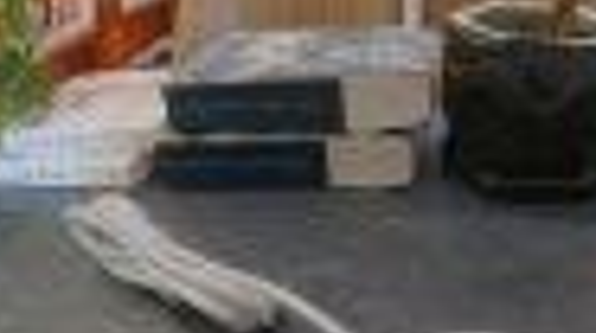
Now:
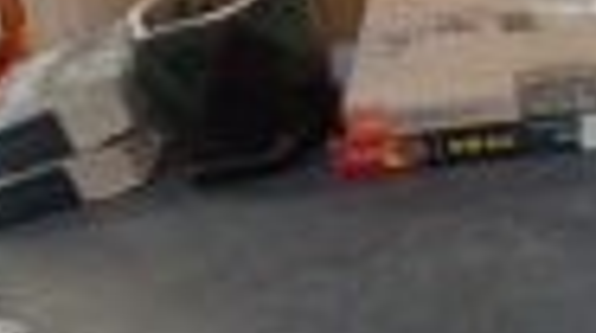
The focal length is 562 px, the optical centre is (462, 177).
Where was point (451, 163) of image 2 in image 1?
out of view
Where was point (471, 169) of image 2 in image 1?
out of view
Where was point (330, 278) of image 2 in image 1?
out of view
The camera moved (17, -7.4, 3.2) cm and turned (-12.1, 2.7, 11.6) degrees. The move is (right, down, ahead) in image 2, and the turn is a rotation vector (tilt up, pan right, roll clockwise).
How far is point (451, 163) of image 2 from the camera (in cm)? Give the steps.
In image 1: out of view, so can't triangulate
Estimated depth ~ 33.4 cm
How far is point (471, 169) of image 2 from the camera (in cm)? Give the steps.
In image 1: out of view, so can't triangulate
Estimated depth ~ 32.7 cm
